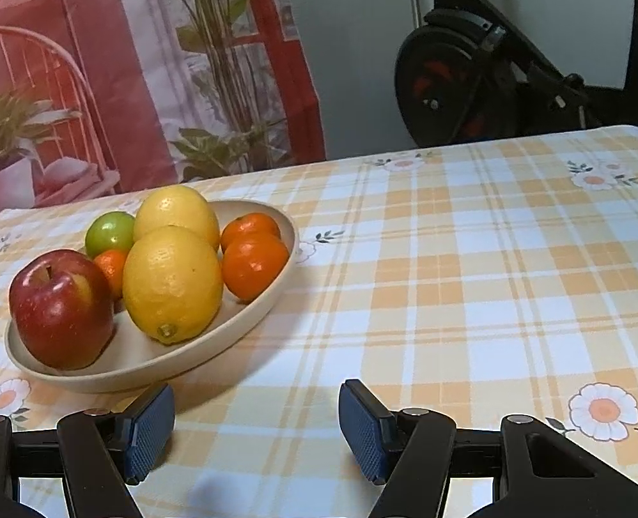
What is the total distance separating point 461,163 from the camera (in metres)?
0.395

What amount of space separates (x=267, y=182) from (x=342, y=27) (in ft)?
3.817

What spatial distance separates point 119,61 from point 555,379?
2.717 ft

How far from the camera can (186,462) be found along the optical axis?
17.7 centimetres

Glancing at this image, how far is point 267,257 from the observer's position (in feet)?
0.817

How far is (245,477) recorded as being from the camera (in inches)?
6.55

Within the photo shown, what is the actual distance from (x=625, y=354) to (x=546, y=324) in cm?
4.2

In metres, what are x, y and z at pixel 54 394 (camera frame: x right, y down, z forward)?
(-0.146, 0.075, 0.228)

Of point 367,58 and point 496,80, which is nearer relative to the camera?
point 496,80

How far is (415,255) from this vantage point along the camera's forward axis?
0.921 feet

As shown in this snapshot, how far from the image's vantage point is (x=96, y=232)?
31.2cm

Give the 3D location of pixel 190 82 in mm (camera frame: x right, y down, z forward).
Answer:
(-239, -345, 855)

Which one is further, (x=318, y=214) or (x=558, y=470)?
(x=318, y=214)

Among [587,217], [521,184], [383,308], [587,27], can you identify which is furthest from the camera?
[587,27]

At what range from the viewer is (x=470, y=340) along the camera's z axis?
208 mm

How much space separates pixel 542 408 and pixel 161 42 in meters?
0.863

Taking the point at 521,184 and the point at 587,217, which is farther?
the point at 521,184

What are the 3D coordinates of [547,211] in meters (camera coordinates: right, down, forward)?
(0.155, -0.033, 0.294)

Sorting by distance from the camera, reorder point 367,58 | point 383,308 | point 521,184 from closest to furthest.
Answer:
point 383,308 < point 521,184 < point 367,58

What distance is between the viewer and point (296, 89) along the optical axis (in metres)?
1.015

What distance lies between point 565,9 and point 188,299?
1.351 meters

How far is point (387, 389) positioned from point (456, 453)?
105 millimetres

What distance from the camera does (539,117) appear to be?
41.39 inches
